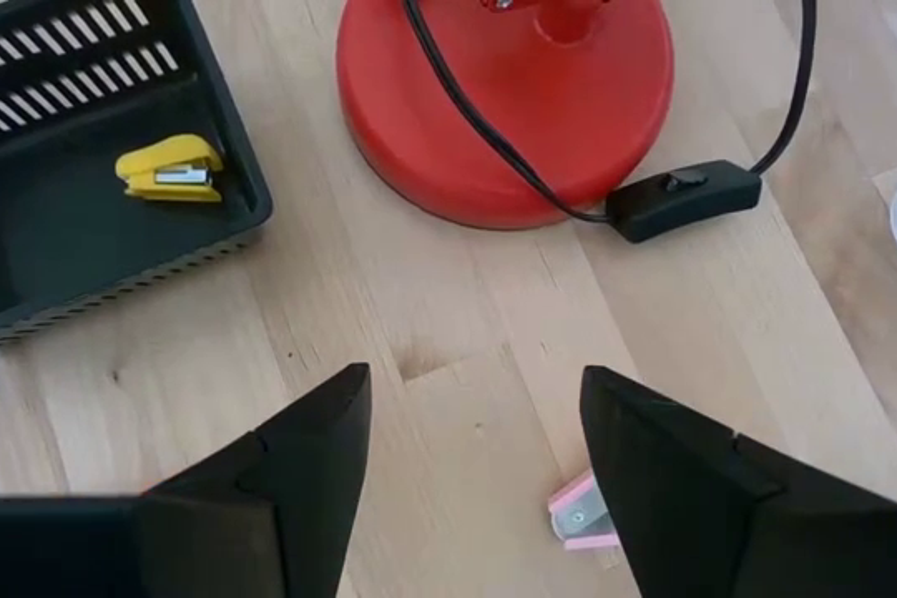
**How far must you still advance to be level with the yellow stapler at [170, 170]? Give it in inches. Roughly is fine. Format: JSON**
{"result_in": 5}

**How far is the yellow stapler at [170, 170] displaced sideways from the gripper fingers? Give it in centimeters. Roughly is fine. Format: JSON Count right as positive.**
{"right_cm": -12}

